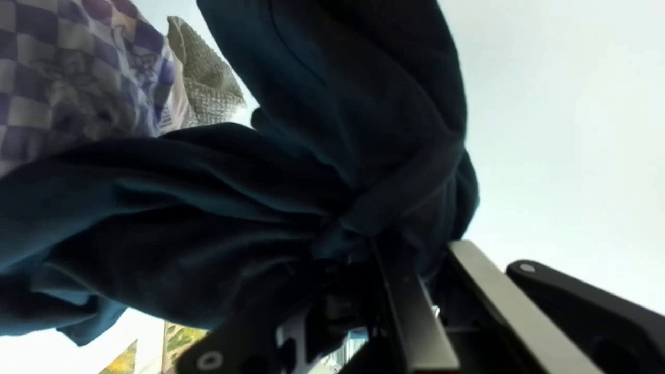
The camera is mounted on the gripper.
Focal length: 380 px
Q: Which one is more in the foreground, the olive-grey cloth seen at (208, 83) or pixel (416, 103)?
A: It's pixel (416, 103).
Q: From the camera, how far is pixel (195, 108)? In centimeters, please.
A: That's 33.8 cm.
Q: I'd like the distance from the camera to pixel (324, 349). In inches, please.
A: 4.4 in or so.
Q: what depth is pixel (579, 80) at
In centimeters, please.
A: Its depth is about 49.6 cm.
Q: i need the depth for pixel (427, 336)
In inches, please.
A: Looks like 3.1 in.
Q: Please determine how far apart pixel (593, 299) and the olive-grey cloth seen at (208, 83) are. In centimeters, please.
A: roughly 34.2 cm
